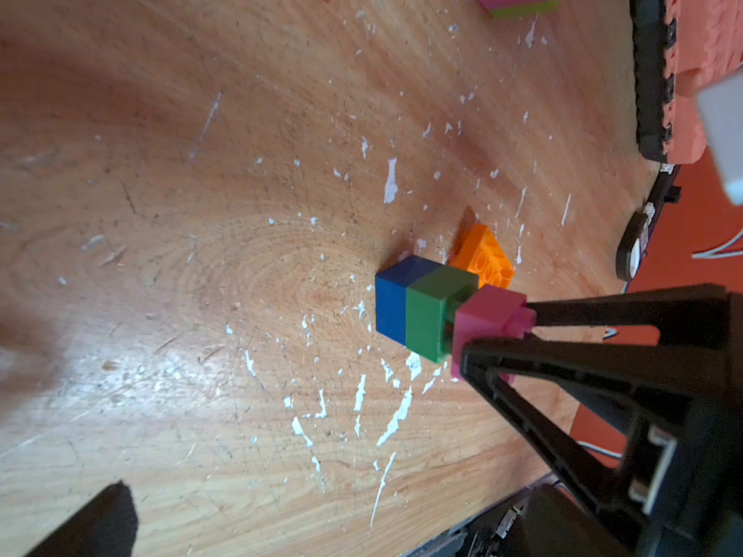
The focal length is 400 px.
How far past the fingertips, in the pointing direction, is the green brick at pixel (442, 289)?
Looks like 10 cm.
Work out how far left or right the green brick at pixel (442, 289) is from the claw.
5 cm to the right to line up with the green brick at pixel (442, 289).
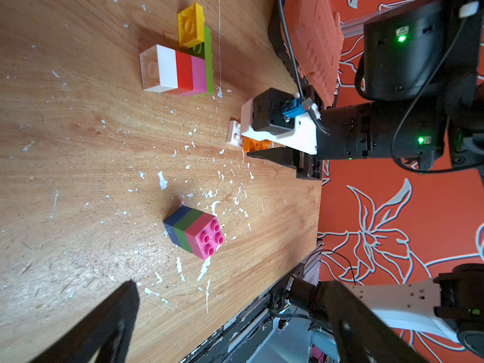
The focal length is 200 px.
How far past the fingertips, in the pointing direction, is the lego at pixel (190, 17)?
Looks like 20 cm.
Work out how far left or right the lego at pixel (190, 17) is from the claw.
4 cm to the left to line up with the lego at pixel (190, 17).
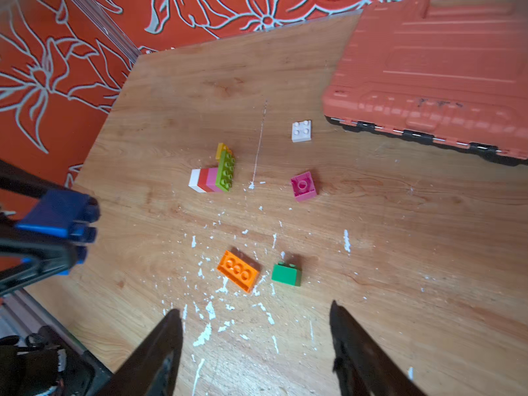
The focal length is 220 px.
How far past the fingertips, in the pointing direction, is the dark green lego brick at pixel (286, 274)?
Looks like 15 cm.
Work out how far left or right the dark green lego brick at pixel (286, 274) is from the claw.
4 cm to the right to line up with the dark green lego brick at pixel (286, 274).
